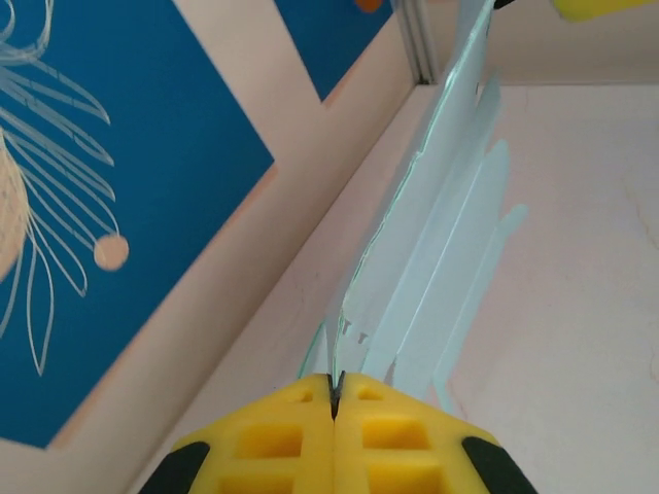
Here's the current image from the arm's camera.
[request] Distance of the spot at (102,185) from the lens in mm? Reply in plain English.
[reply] Looking through the camera, the spot at (102,185) is about 393 mm away.
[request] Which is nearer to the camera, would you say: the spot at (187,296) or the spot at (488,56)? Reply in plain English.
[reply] In the comparison between the spot at (187,296) and the spot at (488,56), the closer to the camera is the spot at (187,296).
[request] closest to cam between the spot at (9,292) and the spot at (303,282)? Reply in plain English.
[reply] The spot at (9,292) and the spot at (303,282) differ in depth, and the closer of them is the spot at (9,292).
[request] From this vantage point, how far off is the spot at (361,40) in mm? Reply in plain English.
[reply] The depth at the spot at (361,40) is 646 mm.
